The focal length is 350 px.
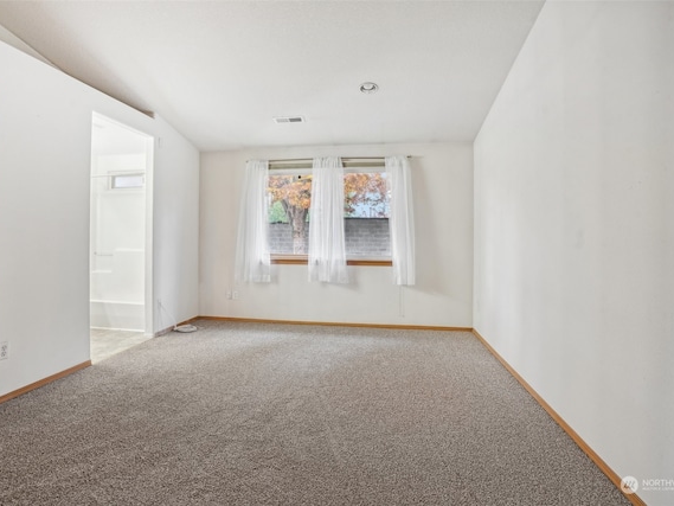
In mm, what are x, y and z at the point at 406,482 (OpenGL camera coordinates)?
(297, -985, -1519)

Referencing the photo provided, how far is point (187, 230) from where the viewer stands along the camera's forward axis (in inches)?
175

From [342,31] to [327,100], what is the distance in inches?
36.0

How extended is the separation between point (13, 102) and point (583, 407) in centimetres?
386

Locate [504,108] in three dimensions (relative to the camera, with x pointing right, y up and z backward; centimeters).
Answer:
(143, 124, -307)

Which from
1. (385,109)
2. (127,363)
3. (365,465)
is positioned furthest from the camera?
(385,109)

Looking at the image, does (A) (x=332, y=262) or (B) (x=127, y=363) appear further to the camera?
(A) (x=332, y=262)

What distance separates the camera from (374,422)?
2044 mm

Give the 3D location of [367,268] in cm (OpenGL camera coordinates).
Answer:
(38, -19, -444)

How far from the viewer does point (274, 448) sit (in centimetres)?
176

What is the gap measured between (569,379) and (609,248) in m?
0.80

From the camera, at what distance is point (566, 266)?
1985 millimetres

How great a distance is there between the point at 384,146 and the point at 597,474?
146 inches

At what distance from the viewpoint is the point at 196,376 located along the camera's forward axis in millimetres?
2737

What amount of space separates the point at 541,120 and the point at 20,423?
362cm

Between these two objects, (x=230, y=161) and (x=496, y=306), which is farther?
(x=230, y=161)

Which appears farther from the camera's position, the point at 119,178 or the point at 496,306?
the point at 119,178

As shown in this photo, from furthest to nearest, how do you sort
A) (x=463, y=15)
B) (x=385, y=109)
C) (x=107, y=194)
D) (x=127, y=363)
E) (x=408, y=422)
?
(x=107, y=194)
(x=385, y=109)
(x=127, y=363)
(x=463, y=15)
(x=408, y=422)

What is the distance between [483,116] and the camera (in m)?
3.69

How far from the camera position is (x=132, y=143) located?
4.18 meters

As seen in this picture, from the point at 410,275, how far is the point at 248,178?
2.39 m

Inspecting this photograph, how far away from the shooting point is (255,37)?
268cm

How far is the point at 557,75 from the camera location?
2095 millimetres
